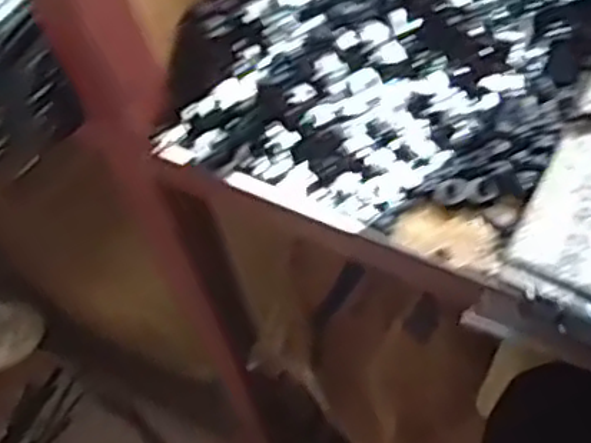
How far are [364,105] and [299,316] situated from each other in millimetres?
393

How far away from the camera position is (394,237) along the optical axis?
1.737 feet

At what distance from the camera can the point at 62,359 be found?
1352 millimetres

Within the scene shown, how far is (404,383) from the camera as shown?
3.433 ft

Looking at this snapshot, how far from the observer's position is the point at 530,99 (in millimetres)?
579

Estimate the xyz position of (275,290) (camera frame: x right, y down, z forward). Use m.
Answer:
(-0.015, 0.069, 0.883)

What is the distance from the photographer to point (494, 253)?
1.690ft

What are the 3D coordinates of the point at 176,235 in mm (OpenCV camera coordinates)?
(-83, 10, 664)

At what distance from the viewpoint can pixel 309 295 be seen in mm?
910

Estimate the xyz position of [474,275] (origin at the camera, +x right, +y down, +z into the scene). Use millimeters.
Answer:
(108, 32, 506)

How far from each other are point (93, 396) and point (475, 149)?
979mm

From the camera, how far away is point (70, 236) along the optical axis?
1292 millimetres

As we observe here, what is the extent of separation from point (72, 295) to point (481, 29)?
35.68 inches

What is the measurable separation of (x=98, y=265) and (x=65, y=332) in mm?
109

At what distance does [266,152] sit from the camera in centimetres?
55.5

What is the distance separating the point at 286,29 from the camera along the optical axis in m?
0.568

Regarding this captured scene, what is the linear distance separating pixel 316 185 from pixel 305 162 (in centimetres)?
1.7
